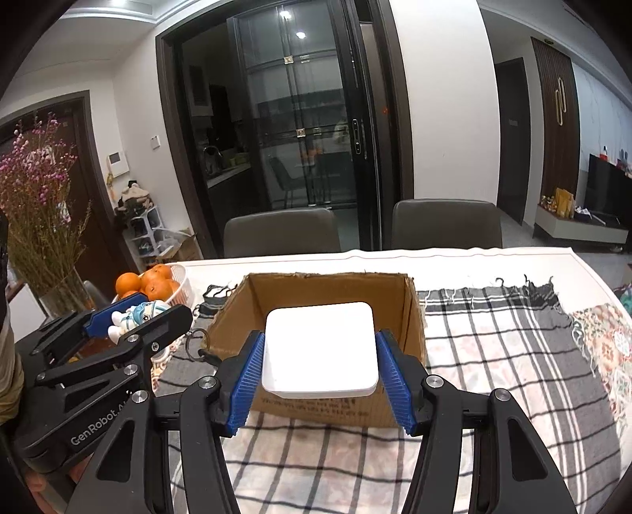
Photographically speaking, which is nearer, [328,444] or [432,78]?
[328,444]

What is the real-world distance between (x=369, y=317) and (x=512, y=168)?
10.261ft

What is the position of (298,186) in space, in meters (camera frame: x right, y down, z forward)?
(-0.138, -0.567, 1.547)

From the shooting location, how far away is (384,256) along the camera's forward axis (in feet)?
2.084

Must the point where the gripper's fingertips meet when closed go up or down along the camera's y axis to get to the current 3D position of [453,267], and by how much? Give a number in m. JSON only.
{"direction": "up", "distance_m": 0.049}

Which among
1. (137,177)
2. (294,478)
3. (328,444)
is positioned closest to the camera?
(294,478)

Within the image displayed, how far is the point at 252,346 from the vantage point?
10.3 centimetres

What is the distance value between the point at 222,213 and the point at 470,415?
2156 mm

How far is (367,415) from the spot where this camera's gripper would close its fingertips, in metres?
0.184

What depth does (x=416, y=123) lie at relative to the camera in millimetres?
1090

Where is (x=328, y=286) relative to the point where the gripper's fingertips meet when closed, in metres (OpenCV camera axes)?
(0.010, -0.017, 0.205)

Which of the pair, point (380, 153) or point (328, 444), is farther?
point (380, 153)

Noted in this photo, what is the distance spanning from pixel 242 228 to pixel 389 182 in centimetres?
110.2

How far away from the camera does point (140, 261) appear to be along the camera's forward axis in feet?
5.396

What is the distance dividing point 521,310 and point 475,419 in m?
0.489

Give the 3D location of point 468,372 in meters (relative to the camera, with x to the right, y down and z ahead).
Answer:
(0.235, 0.158, 0.309)

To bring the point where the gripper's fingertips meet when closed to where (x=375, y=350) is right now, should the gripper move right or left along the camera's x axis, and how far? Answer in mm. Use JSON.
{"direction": "right", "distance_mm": 24}

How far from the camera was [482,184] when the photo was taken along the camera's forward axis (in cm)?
120.4

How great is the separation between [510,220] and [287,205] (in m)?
2.652

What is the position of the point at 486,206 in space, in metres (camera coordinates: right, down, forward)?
(0.525, -0.209, 0.619)

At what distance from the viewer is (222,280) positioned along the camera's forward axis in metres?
0.642

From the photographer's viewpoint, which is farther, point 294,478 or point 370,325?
point 294,478

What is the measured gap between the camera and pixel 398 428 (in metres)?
0.266

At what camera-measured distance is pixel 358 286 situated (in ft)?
1.064

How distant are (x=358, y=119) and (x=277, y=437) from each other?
4.942 feet

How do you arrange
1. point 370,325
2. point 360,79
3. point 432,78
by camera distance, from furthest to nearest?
point 360,79 > point 432,78 > point 370,325

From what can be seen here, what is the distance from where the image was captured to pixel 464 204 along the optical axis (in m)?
0.637
